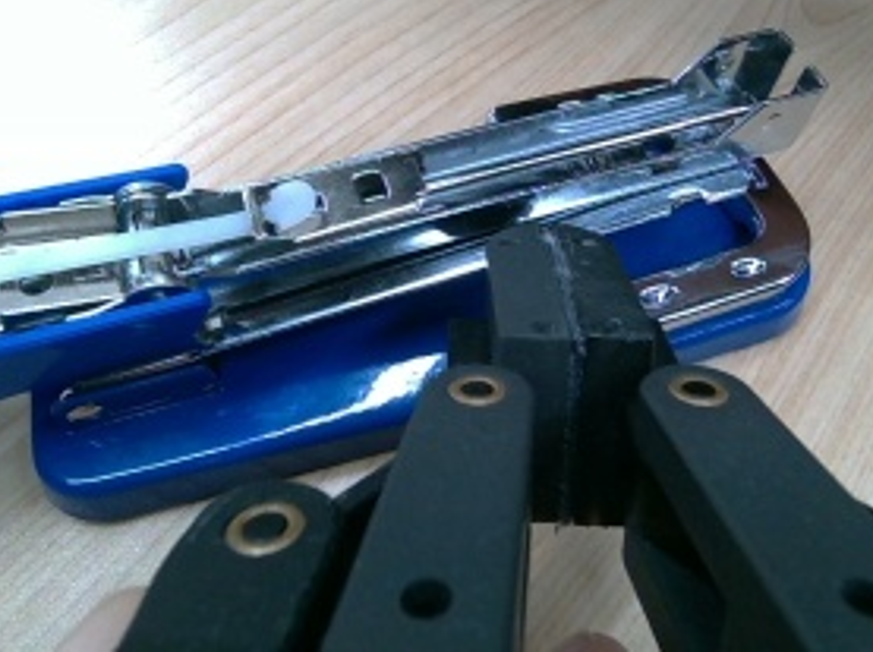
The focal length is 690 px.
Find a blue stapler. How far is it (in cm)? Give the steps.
Position in the image: (212, 322)
Endpoints: (297, 177), (356, 455)
Size in the image = sqrt((356 - 297)**2 + (455 - 177)**2) = 284 px
True size ~ 4.3 cm
Depth = focal length * true size / size in the image = 690 * 4.3 / 284 = 10.4 cm
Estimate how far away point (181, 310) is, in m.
0.087
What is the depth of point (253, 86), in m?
0.156
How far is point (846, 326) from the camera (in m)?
0.131
